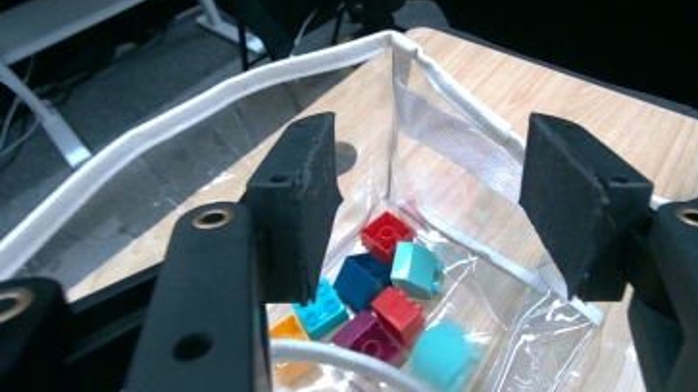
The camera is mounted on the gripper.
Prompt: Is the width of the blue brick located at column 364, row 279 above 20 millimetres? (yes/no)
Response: yes

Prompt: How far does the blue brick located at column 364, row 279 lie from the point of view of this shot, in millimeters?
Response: Depth: 309 millimetres.

